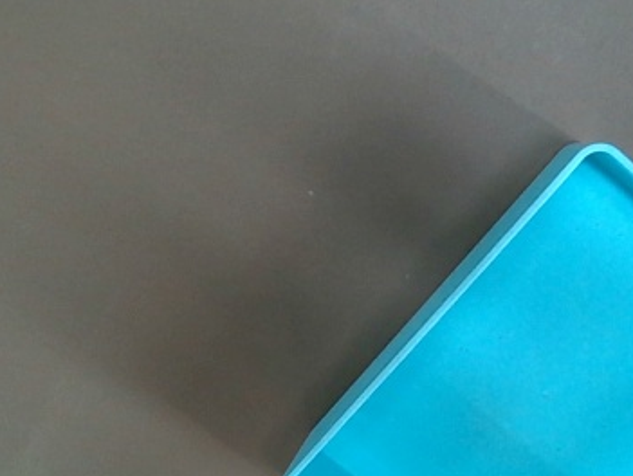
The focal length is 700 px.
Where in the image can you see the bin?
[581, 163]

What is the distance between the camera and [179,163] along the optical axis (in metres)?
0.51

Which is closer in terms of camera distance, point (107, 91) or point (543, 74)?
point (543, 74)

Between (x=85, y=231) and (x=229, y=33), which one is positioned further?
(x=85, y=231)

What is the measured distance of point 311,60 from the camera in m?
0.47

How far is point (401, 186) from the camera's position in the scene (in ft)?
1.56

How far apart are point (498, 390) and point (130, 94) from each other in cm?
33.3

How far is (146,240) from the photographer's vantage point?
528mm

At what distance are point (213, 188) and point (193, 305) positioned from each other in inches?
3.59

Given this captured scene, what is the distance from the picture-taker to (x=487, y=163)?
0.46 m

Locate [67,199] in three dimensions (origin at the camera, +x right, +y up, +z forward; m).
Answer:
(-0.179, 0.028, 0.534)

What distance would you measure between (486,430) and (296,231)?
202 mm

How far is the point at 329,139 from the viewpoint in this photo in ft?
1.57

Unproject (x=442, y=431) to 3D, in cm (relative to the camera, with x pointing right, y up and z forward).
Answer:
(9.5, -14.5, 51.2)

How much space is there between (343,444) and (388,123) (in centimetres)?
24.6

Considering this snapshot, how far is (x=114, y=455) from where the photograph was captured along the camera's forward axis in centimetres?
58.4

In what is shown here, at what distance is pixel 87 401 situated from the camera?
1.889 feet

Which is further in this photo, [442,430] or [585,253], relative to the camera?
[442,430]
